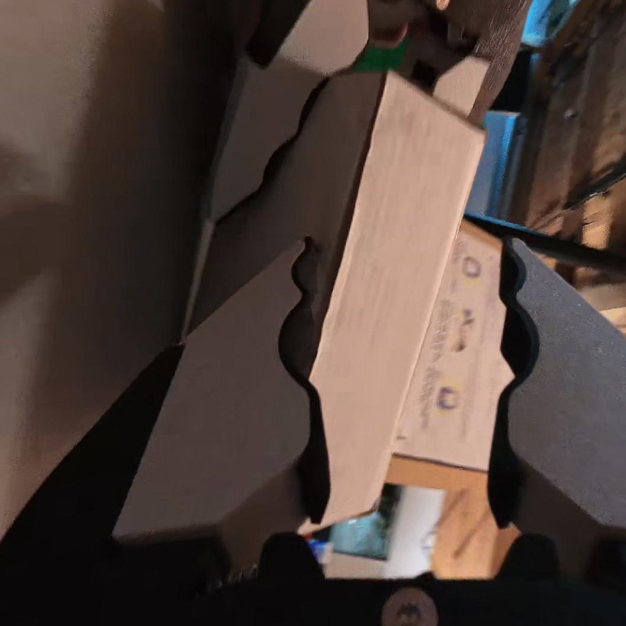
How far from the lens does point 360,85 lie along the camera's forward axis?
0.485 feet

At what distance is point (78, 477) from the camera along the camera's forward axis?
3.05 inches

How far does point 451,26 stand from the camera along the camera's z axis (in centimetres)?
16.7

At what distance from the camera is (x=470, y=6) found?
0.527ft

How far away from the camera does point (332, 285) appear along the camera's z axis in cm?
15.0

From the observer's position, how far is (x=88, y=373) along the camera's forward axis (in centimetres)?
16.5

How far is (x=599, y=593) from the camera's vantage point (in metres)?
0.05

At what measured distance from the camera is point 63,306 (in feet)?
0.46

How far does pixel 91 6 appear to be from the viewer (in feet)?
0.38
